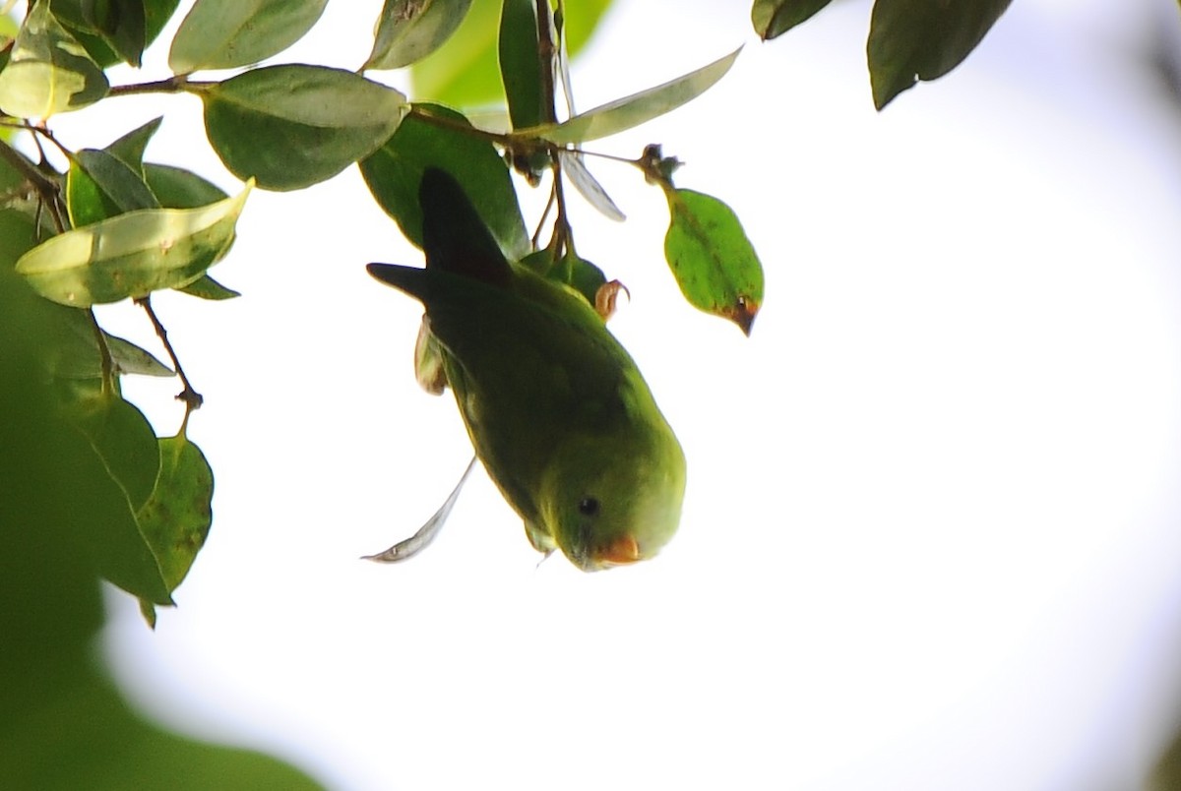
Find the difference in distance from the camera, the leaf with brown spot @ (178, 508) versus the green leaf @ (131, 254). 0.065 meters
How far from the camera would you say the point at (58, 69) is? 0.365 meters
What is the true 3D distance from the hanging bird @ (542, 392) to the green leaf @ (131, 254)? 0.157 meters
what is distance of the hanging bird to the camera 0.488 meters
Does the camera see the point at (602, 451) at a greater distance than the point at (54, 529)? yes
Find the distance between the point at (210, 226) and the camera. 0.358 meters
